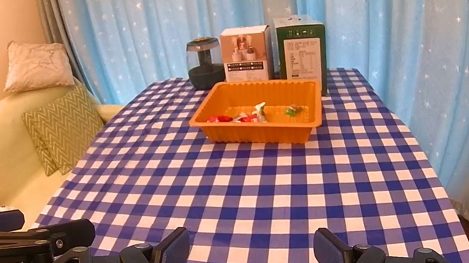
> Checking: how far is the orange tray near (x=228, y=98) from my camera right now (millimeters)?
730 millimeters
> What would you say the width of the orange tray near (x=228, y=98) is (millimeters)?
273 millimeters
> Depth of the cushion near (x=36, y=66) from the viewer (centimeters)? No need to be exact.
116 centimeters
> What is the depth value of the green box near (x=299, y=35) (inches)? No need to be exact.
26 inches
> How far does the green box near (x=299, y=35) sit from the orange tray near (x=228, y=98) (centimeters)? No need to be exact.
25 centimeters
